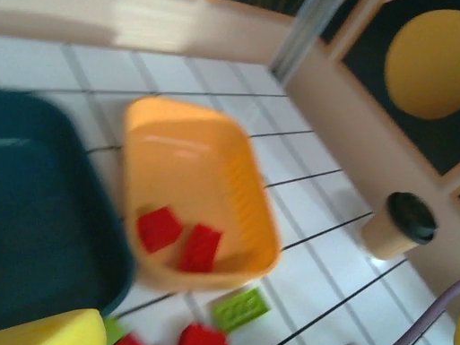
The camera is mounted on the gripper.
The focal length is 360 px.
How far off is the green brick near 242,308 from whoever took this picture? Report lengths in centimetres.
38.9 cm
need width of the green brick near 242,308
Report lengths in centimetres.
3.2 cm
